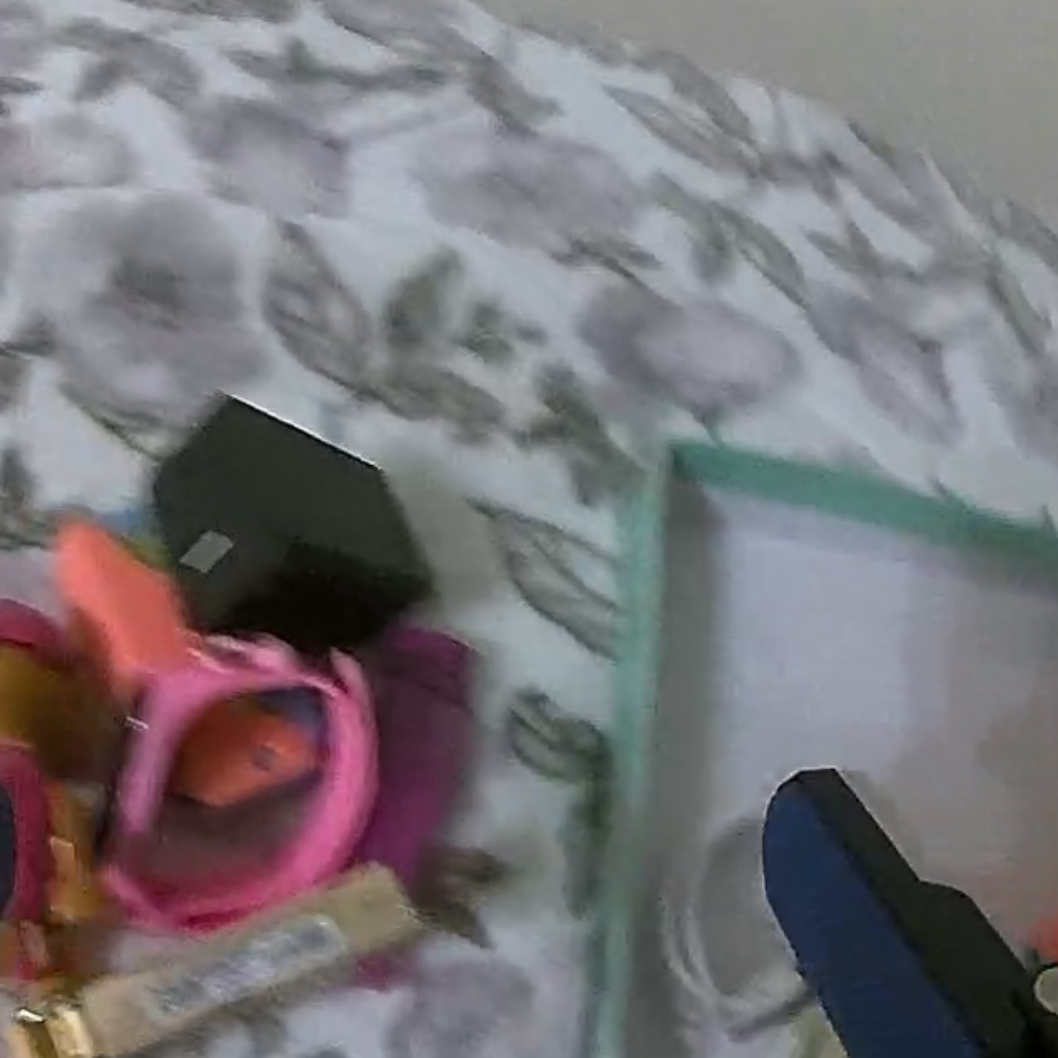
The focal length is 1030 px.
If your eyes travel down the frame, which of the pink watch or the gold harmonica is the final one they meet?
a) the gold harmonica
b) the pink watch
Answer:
a) the gold harmonica
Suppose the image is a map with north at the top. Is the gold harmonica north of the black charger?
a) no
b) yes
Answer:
a) no
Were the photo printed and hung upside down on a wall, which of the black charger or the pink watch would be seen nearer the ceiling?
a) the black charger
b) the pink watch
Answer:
b) the pink watch
